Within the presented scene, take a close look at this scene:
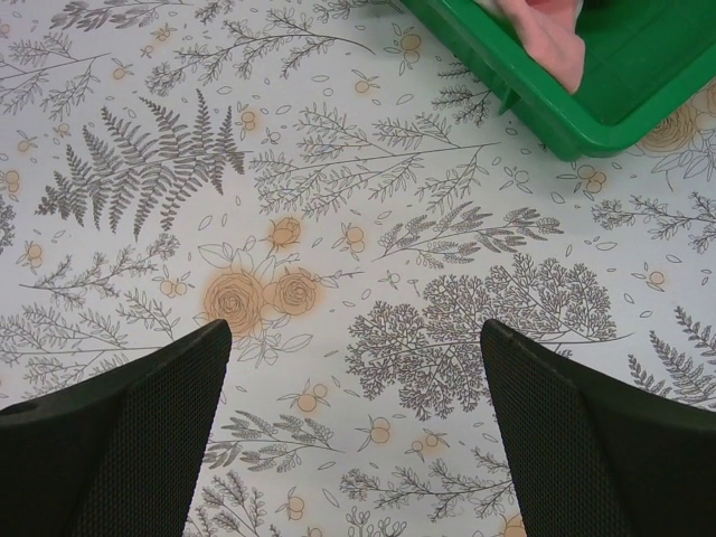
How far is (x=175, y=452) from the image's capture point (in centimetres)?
10.5

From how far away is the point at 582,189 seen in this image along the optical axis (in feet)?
0.84

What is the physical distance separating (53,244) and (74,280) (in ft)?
0.10

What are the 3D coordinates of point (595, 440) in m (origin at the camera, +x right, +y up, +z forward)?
(0.042, -0.029, 0.076)

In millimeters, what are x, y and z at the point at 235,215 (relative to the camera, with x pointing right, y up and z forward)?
(-80, 38, 286)

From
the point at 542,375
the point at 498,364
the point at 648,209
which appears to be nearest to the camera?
the point at 542,375

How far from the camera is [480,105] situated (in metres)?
0.27

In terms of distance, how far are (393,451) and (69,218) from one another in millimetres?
267

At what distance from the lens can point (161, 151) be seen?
299 millimetres

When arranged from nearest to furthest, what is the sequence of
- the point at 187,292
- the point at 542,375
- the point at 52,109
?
the point at 542,375
the point at 187,292
the point at 52,109

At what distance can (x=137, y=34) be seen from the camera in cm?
31.2

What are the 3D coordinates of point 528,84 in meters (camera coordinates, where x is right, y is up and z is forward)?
(0.080, 0.088, 0.204)

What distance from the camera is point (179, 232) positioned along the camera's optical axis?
29.0cm

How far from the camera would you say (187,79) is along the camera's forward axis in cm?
30.2

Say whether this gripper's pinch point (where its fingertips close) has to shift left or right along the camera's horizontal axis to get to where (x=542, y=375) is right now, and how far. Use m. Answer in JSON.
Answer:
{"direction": "right", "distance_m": 0.043}

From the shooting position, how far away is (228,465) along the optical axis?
0.27 m

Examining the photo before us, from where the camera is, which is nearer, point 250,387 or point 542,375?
point 542,375

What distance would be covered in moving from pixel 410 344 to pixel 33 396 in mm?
255

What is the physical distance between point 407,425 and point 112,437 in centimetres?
20.1

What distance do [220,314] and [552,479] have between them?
0.746 feet

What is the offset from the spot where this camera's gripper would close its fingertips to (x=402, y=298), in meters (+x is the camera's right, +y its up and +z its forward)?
(0.028, 0.004, 0.115)

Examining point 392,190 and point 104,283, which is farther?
point 104,283

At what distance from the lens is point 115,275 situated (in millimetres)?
294

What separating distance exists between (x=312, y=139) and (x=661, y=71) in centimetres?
21.3

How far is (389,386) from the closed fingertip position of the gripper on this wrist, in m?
0.12

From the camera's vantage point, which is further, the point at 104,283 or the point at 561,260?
the point at 104,283

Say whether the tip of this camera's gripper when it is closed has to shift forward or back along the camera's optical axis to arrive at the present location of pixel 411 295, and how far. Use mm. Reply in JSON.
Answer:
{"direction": "forward", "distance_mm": 115}
